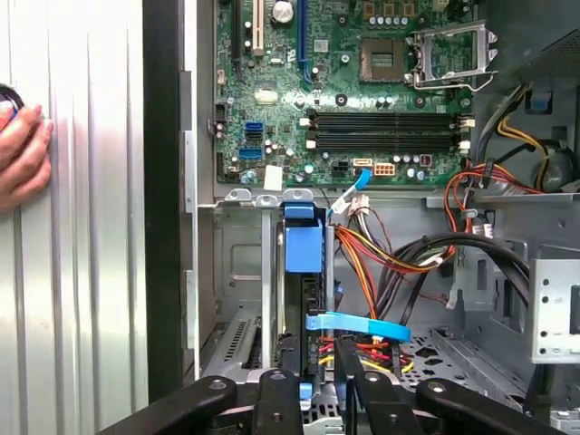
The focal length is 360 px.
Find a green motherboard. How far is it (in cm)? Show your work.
Position in the image: (317, 103)
Endpoints: (216, 93), (470, 93)
Span in pixels = 470 - 216 = 254 px
Physical span ≈ 24.5 cm
Depth = focal length * physical span / span in pixels = 360 * 24.5 / 254 = 34.7 cm
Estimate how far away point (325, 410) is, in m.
0.214
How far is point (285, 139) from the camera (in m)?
0.347
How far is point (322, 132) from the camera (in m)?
0.343
